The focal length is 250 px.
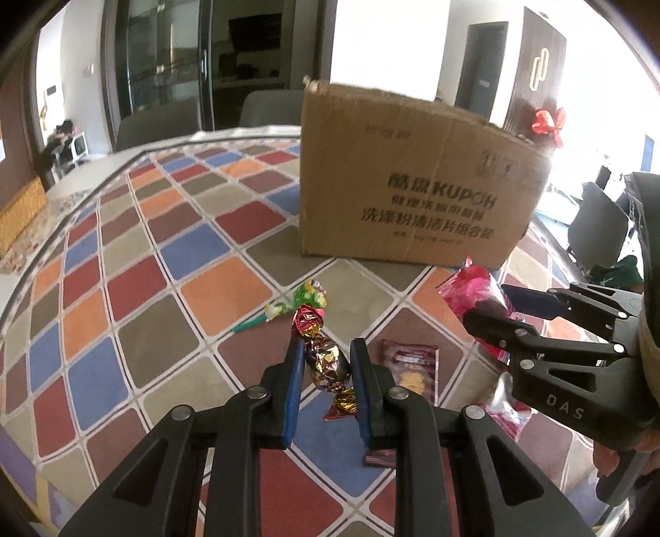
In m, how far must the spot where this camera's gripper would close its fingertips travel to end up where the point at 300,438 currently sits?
0.065

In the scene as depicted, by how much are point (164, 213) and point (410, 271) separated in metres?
0.321

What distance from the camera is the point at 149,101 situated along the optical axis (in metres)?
1.069

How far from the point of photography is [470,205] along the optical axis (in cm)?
18.7

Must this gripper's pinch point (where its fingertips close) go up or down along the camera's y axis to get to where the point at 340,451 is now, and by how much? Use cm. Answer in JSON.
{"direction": "down", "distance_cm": 7.0}

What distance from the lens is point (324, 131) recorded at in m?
0.152

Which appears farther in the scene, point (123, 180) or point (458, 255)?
point (123, 180)

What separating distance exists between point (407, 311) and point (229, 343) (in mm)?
146

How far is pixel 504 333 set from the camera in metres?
0.114

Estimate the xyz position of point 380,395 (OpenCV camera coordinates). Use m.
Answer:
(0.018, 0.039, 0.079)

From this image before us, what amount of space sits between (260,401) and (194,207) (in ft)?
1.005

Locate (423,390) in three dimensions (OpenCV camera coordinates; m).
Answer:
(0.065, 0.074, 0.152)

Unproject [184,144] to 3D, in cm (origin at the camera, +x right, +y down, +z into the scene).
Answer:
(-37.3, -35.6, 51.8)

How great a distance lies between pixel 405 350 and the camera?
171 mm

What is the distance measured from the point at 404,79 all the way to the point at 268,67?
2396mm

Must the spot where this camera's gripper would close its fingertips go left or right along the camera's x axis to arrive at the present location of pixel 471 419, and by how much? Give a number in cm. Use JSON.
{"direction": "right", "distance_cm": 4.5}

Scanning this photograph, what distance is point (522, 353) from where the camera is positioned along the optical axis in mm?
94

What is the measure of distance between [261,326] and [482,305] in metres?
0.159

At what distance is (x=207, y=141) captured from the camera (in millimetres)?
525

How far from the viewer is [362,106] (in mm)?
137

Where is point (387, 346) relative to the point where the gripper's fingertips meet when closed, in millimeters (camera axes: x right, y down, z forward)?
(44, 12, 45)

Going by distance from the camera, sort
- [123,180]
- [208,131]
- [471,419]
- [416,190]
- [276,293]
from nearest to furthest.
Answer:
[471,419], [416,190], [276,293], [123,180], [208,131]

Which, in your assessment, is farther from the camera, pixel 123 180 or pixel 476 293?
pixel 123 180

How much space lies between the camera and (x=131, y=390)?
13.6 centimetres

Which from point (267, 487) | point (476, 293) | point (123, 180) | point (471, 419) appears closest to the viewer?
point (471, 419)

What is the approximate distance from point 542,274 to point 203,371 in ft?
1.356

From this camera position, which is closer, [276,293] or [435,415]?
[435,415]
